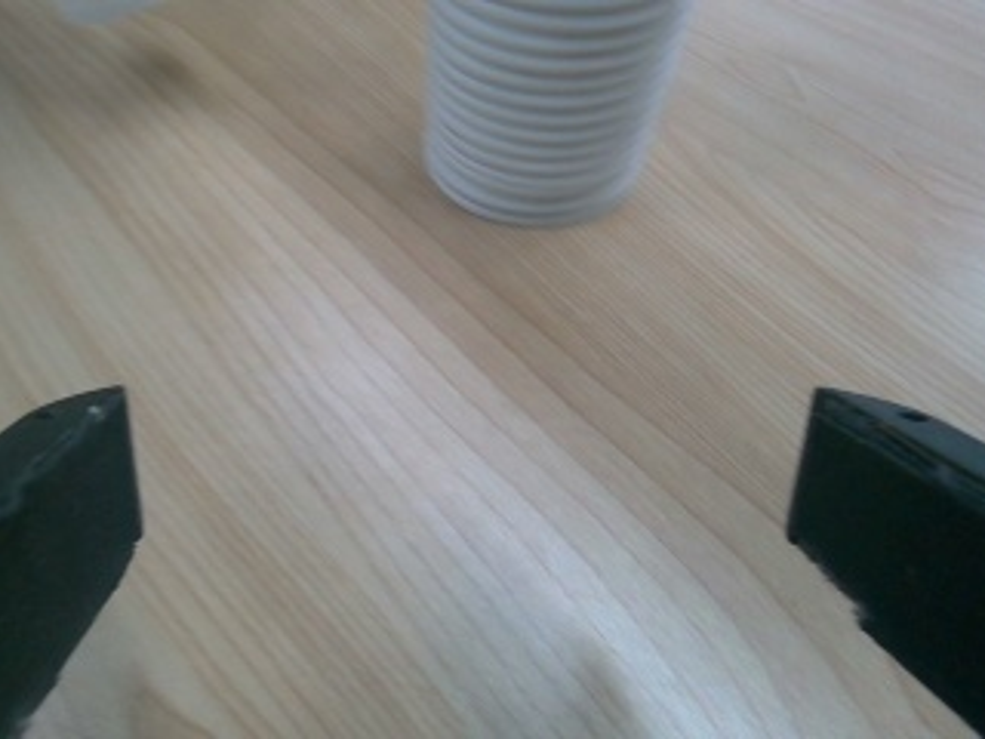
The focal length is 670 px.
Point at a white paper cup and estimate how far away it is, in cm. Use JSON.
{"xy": [549, 69], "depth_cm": 16.6}
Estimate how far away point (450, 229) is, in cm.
21.3
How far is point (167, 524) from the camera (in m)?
0.161
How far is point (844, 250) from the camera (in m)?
0.202
